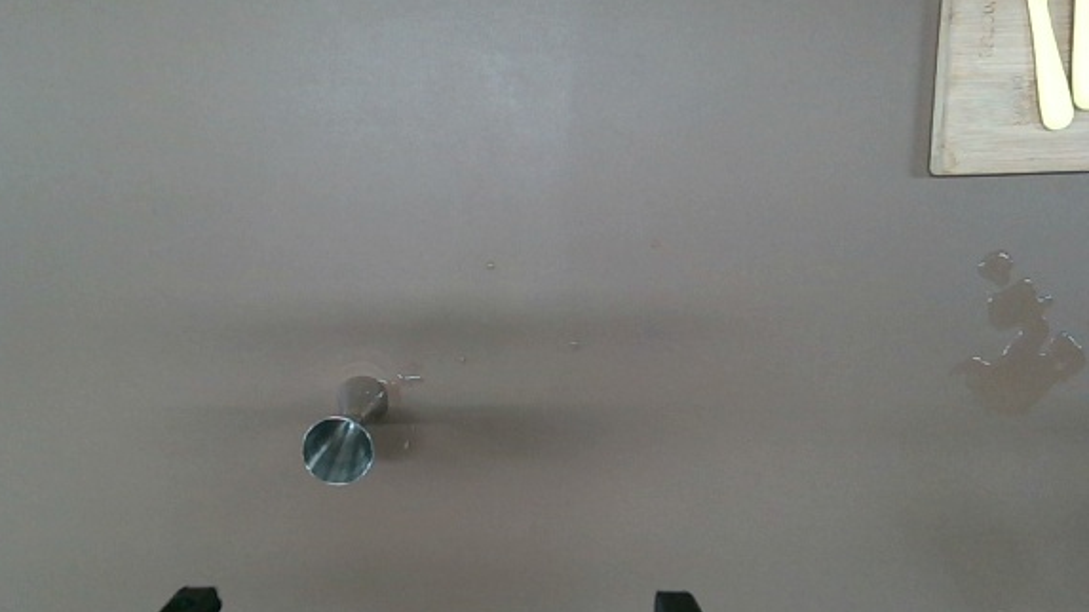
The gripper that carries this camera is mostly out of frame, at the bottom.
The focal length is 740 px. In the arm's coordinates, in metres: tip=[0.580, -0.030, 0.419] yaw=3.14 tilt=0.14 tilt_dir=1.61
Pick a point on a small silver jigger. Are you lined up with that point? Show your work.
Small silver jigger: at (341, 438)
Where the gripper would land: (469, 281)
Gap right in the picture ≈ -0.095 m
Gap up in the picture ≈ -0.099 m
Picture right, in the arm's axes = (cos(yaw), sin(yaw)) = (cos(3.14), sin(3.14)) = (-1.000, 0.002)
Picture up, in the arm's axes = (-sin(yaw), cos(yaw)) = (-0.002, -1.000)
Move = gap right · picture right + gap up · picture up = -0.095 · (-1.000, 0.002) + (-0.099) · (-0.002, -1.000) = (0.095, 0.099) m
Target = tip + move = (0.580, -0.030) + (0.095, 0.099) = (0.675, 0.069) m
Length of the move = √(0.095² + 0.099²) = 0.137 m
Lined up (within 0.02 m)? 0.137 ≥ 0.02, so no
